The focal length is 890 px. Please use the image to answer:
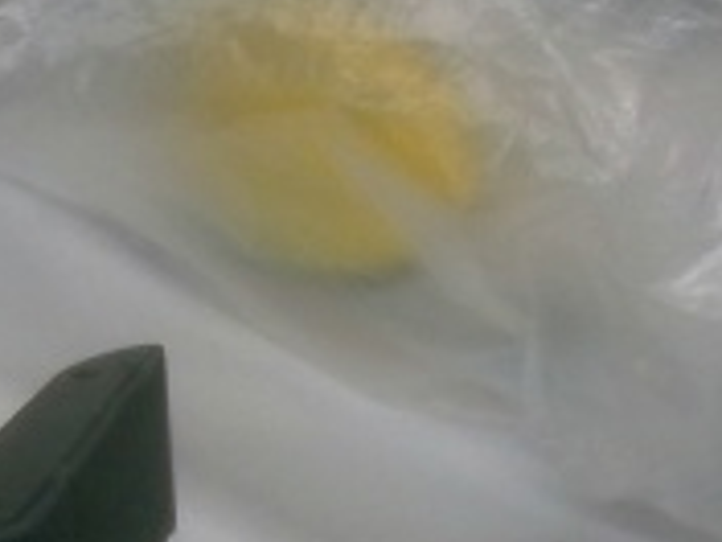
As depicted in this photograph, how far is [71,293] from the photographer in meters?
0.324

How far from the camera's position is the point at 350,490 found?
24.3 centimetres

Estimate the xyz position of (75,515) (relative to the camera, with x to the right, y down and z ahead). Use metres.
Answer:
(-0.024, 0.020, 0.073)

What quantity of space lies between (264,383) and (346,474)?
0.047m

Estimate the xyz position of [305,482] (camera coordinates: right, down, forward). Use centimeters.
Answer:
(-1.5, 5.9, 24.6)

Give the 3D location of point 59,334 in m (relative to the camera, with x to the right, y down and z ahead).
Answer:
(-0.102, 0.022, 0.304)

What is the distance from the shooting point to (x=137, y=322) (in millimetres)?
307

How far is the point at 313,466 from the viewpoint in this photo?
0.822ft

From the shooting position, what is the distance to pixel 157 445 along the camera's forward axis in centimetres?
9.6

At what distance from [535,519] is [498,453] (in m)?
0.025

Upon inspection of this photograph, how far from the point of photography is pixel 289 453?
25.5 cm

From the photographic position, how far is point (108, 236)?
352 mm

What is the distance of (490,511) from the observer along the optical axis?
235mm

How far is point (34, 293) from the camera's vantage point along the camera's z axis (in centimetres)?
32.5
